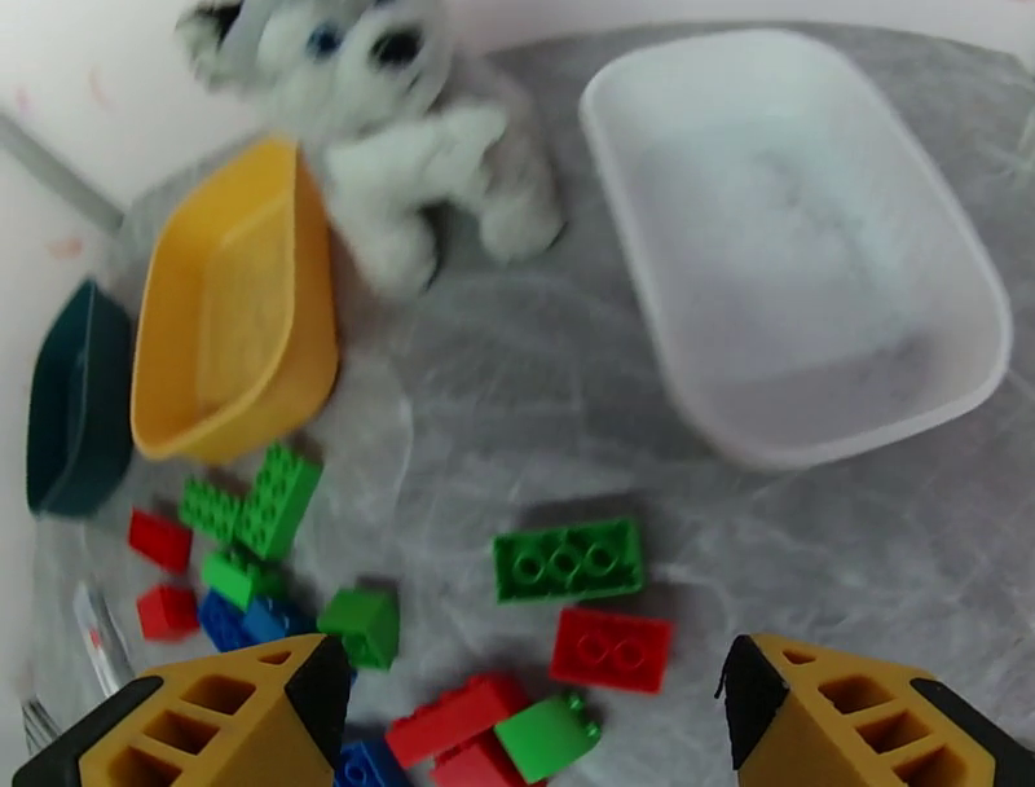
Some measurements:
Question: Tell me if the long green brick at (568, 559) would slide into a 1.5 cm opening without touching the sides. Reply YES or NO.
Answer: NO

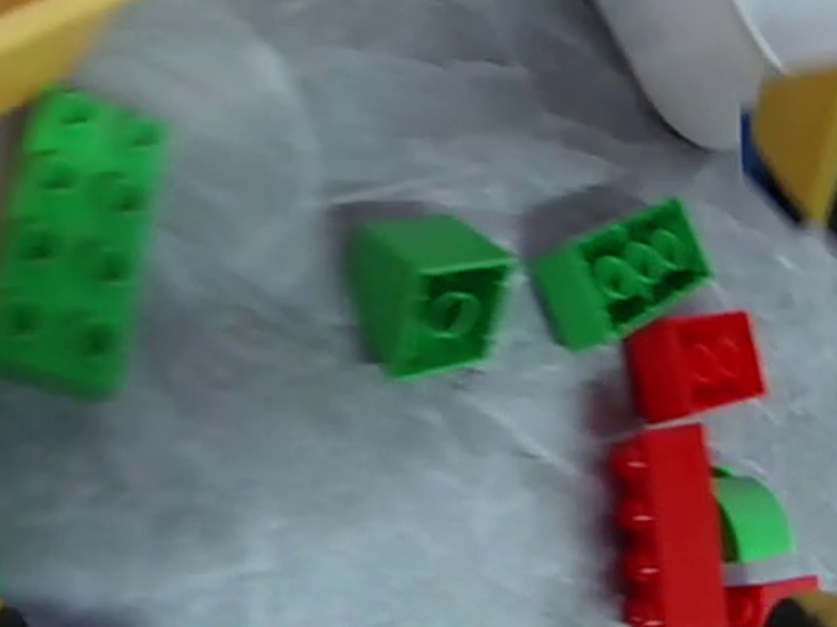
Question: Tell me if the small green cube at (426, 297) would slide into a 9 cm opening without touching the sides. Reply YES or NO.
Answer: YES

